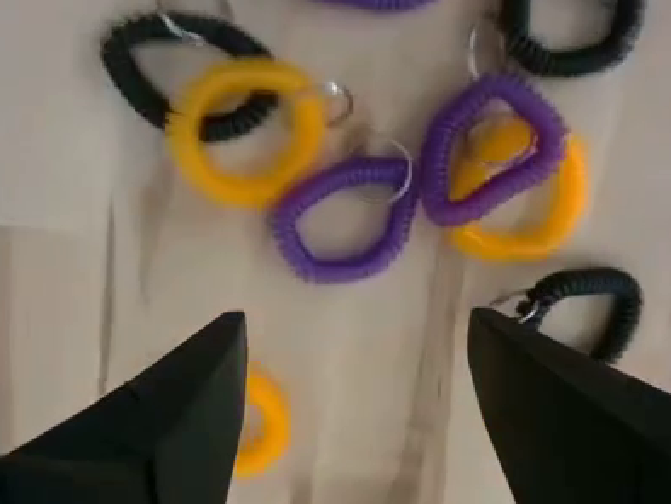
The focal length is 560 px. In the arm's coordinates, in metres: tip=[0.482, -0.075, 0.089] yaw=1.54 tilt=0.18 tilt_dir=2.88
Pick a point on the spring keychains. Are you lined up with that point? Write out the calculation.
Spring keychains: at (344, 213)
Going straight down, the gripper lands at: (334, 251)
Offset right in the picture ≈ 0.004 m
Offset up in the picture ≈ 0.013 m
Picture right, in the arm's axes = (cos(yaw), sin(yaw)) = (cos(1.54), sin(1.54)) = (0.031, 1.000)
Picture up, in the arm's axes = (-sin(yaw), cos(yaw)) = (-1.000, 0.031)
Move = offset right · picture right + offset up · picture up = 0.004 · (0.031, 1.000) + 0.013 · (-1.000, 0.031) = (-0.013, 0.004) m
Goal = tip + move = (0.482, -0.075) + (-0.013, 0.004) = (0.469, -0.071) m
Length of the move = √((-0.013)² + 0.004²) = 0.014 m
Lined up (within 0.02 m)? 0.014 < 0.02, so yes
